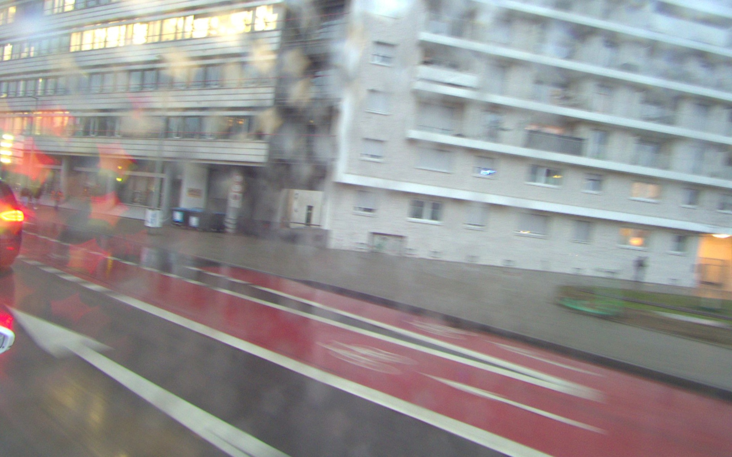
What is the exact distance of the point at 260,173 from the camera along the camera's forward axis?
86.1ft

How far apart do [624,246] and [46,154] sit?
43.5 m

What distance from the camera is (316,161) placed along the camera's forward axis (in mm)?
23187

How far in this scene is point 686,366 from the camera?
5889 mm

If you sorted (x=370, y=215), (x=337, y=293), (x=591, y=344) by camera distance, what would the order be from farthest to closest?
1. (x=370, y=215)
2. (x=337, y=293)
3. (x=591, y=344)

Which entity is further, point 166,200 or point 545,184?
point 166,200

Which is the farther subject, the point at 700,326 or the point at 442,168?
the point at 442,168

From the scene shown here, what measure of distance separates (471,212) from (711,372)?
1860 centimetres

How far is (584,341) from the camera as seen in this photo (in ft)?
22.1

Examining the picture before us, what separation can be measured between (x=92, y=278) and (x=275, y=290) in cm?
362

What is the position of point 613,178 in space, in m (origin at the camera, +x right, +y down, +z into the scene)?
(15.94, -3.75, 24.42)

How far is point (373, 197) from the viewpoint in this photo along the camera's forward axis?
2306 centimetres

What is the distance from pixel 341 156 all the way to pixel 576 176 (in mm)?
15074

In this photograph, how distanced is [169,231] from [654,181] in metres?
30.8

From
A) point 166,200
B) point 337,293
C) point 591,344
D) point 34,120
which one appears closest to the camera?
point 591,344

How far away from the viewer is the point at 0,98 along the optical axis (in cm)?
3378

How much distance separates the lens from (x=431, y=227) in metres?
23.4

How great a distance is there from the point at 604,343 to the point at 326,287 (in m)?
6.38

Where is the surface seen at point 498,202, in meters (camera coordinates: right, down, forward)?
(8.10, -2.15, 23.37)

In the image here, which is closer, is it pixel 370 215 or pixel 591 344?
pixel 591 344

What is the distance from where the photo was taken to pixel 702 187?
2535cm

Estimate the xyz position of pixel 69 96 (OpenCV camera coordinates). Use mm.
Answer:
(-23674, -10831, 29855)

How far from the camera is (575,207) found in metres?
24.0
